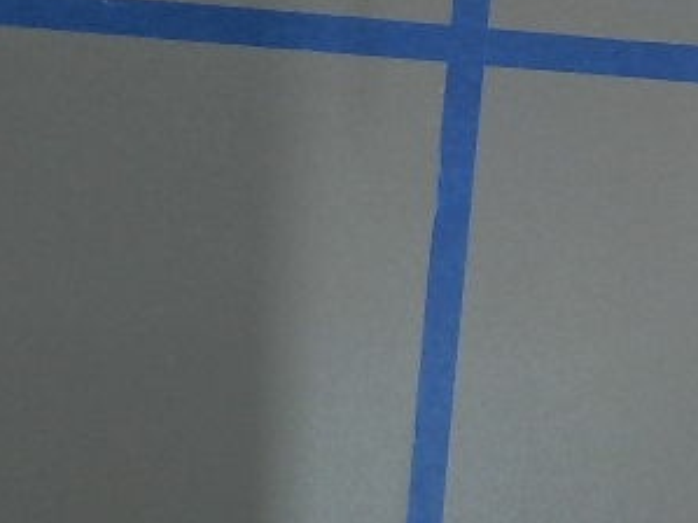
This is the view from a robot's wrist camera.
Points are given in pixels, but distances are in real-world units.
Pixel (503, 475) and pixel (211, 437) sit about 0.081 m from each other.
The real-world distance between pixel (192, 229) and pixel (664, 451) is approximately 0.143 m.
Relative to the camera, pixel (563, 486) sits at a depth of 0.303 m.
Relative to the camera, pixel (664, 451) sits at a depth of 0.299 m.
